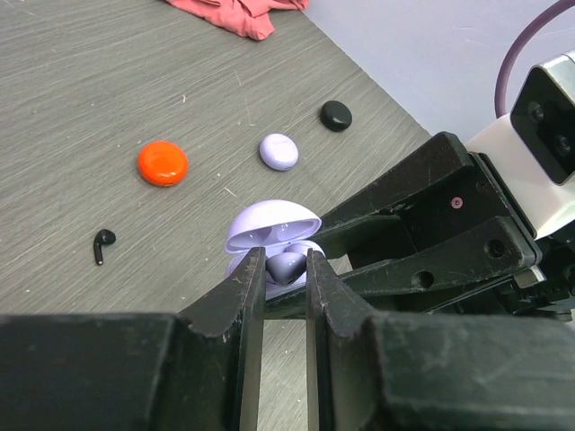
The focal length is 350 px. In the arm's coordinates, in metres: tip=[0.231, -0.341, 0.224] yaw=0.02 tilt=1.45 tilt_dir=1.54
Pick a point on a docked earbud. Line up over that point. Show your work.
Docked earbud: at (286, 267)
Going straight down, the gripper lands at: (195, 348)
Error right in the image: about 0.003 m
Error up in the image: about -0.003 m
Image right, in the arm's axes = (cos(yaw), sin(yaw)) = (cos(0.02), sin(0.02)) = (1.000, 0.020)
Image up, in the arm's axes = (-sin(yaw), cos(yaw)) = (-0.020, 1.000)
Move = error right * image right + error up * image up = 0.003 * (1.000, 0.020) + (-0.003) * (-0.020, 1.000) = (0.003, -0.003) m
Goal = tip + move = (0.231, -0.341) + (0.003, -0.003) = (0.234, -0.344) m
Distance to move = sqrt(0.003^2 + (-0.003)^2) = 0.004 m
Lined up before the move (within 0.02 m)? 0.004 < 0.02, so yes
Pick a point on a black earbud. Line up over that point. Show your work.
Black earbud: at (106, 237)
Going straight down, the gripper lands at: (195, 348)
Error right in the image: about -0.093 m
Error up in the image: about 0.085 m
Image right, in the arm's axes = (cos(yaw), sin(yaw)) = (cos(0.02), sin(0.02)) = (1.000, 0.020)
Image up, in the arm's axes = (-sin(yaw), cos(yaw)) = (-0.020, 1.000)
Move = error right * image right + error up * image up = -0.093 * (1.000, 0.020) + 0.085 * (-0.020, 1.000) = (-0.095, 0.083) m
Goal = tip + move = (0.231, -0.341) + (-0.095, 0.083) = (0.136, -0.258) m
Distance to move = sqrt((-0.095)^2 + 0.083^2) = 0.126 m
Lined up before the move (within 0.02 m)? 0.126 >= 0.02, so no
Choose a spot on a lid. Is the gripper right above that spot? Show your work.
Lid: at (268, 222)
Going straight down, the gripper lands at: (195, 348)
Error right in the image: about -0.008 m (as if seen from straight overhead; perspective puts the point's pixel right of the landing spot)
Error up in the image: about 0.013 m
Image right, in the arm's axes = (cos(yaw), sin(yaw)) = (cos(0.02), sin(0.02)) = (1.000, 0.020)
Image up, in the arm's axes = (-sin(yaw), cos(yaw)) = (-0.020, 1.000)
Move = error right * image right + error up * image up = -0.008 * (1.000, 0.020) + 0.013 * (-0.020, 1.000) = (-0.008, 0.013) m
Goal = tip + move = (0.231, -0.341) + (-0.008, 0.013) = (0.223, -0.328) m
Distance to move = sqrt((-0.008)^2 + 0.013^2) = 0.015 m
Lined up (within 0.02 m)? 0.015 < 0.02, so yes
